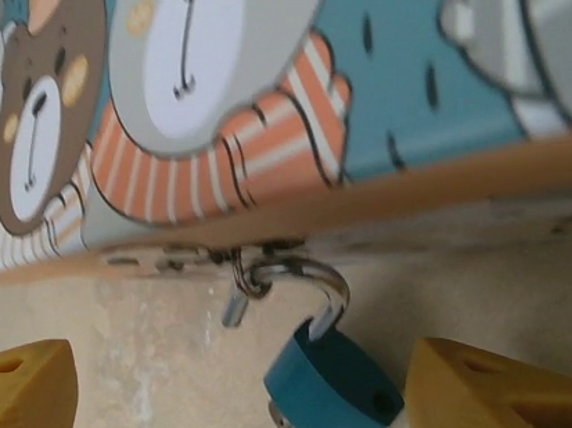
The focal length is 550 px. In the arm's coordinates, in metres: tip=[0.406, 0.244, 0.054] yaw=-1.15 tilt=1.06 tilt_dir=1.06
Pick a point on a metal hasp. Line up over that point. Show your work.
Metal hasp: pixel (261, 265)
Where the gripper would land: (320, 362)
Gap right in the image ~ 0.007 m (as if seen from straight overhead; perspective puts the point's pixel left of the landing spot)
Gap up in the image ~ 0.016 m
Image right, in the arm's axes = (cos(yaw), sin(yaw)) = (cos(-1.15), sin(-1.15)) = (0.408, -0.913)
Image up, in the arm's axes = (-sin(yaw), cos(yaw)) = (0.913, 0.408)
Move = gap right * image right + gap up * image up = 0.007 * (0.408, -0.913) + 0.016 * (0.913, 0.408) = (0.017, 0.000) m
Target = tip + move = (0.406, 0.244) + (0.017, 0.000) = (0.423, 0.244) m
Distance to move = sqrt(0.017**2 + 0.000**2) = 0.017 m
Lined up before moving (within 0.02 m)? 0.017 < 0.02, so yes
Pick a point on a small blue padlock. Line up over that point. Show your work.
Small blue padlock: pixel (337, 387)
Where the gripper would land: (320, 362)
Gap right in the image ~ 0.002 m
Gap up in the image ~ -0.004 m
Image right, in the arm's axes = (cos(yaw), sin(yaw)) = (cos(-1.15), sin(-1.15)) = (0.408, -0.913)
Image up, in the arm's axes = (-sin(yaw), cos(yaw)) = (0.913, 0.408)
Move = gap right * image right + gap up * image up = 0.002 * (0.408, -0.913) + (-0.004) * (0.913, 0.408) = (-0.003, -0.003) m
Target = tip + move = (0.406, 0.244) + (-0.003, -0.003) = (0.403, 0.241) m
Distance to move = sqrt((-0.003)**2 + (-0.003)**2) = 0.004 m
Lined up before moving (within 0.02 m)? 0.004 < 0.02, so yes
